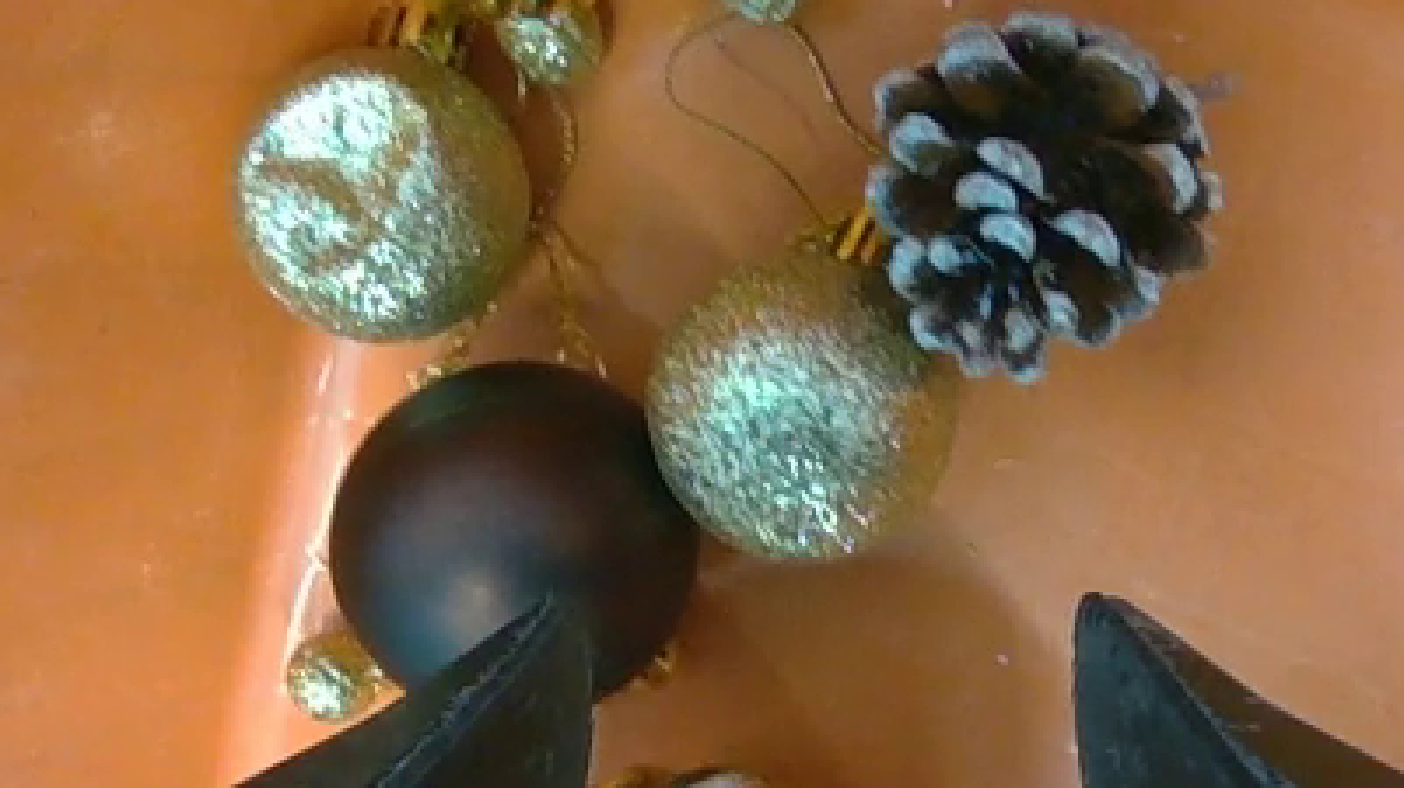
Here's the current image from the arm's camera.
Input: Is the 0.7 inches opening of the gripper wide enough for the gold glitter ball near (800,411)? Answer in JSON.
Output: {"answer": false}
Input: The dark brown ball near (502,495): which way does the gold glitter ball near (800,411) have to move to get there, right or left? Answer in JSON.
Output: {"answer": "left"}
